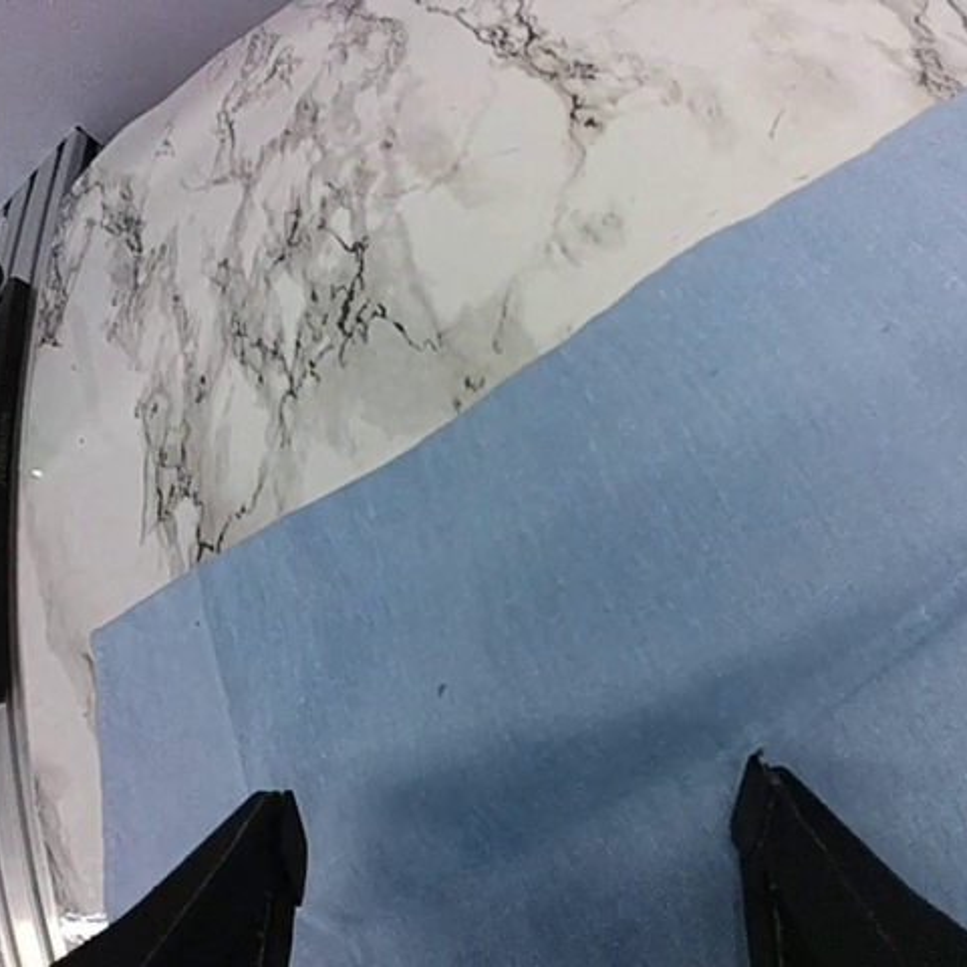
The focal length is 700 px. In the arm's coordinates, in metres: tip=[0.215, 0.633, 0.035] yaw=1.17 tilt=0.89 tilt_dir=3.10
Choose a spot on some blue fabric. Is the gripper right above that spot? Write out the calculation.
Blue fabric: pixel (824, 508)
Where the gripper would land: (553, 815)
Offset right in the image: about 0.050 m
Offset up in the image: about 0.047 m
Image right, in the arm's axes = (cos(yaw), sin(yaw)) = (cos(1.17), sin(1.17)) = (0.390, 0.921)
Image up, in the arm's axes = (-sin(yaw), cos(yaw)) = (-0.921, 0.390)
Move = offset right * image right + offset up * image up = 0.050 * (0.390, 0.921) + 0.047 * (-0.921, 0.390) = (-0.024, 0.064) m
Goal = tip + move = (0.215, 0.633) + (-0.024, 0.064) = (0.191, 0.697) m
Distance to move = sqrt((-0.024)^2 + 0.064^2) = 0.068 m
Lined up (within 0.02 m)? 0.068 >= 0.02, so no
